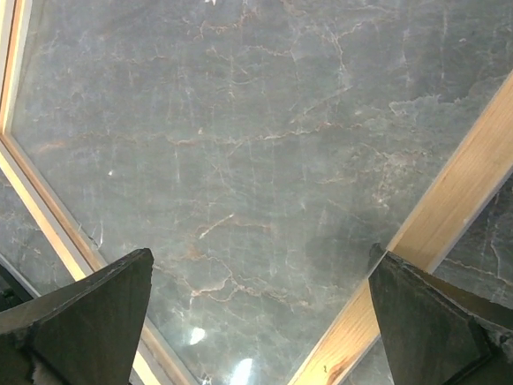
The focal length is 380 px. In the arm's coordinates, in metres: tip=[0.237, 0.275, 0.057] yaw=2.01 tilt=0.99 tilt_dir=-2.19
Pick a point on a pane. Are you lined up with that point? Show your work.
Pane: at (241, 130)
Going straight down, the gripper lands at: (321, 241)
Error right in the picture ≈ -0.051 m
Error up in the picture ≈ 0.059 m
Picture right, in the arm's axes = (cos(yaw), sin(yaw)) = (cos(2.01), sin(2.01)) = (-0.425, 0.905)
Picture up, in the arm's axes = (-sin(yaw), cos(yaw)) = (-0.905, -0.425)
Move = error right × picture right + error up × picture up = -0.051 × (-0.425, 0.905) + 0.059 × (-0.905, -0.425) = (-0.032, -0.071) m
Goal = tip + move = (0.237, 0.275) + (-0.032, -0.071) = (0.205, 0.204) m
Length of the move = √((-0.032)² + (-0.071)²) = 0.078 m
Lined up (within 0.02 m)? 0.078 ≥ 0.02, so no
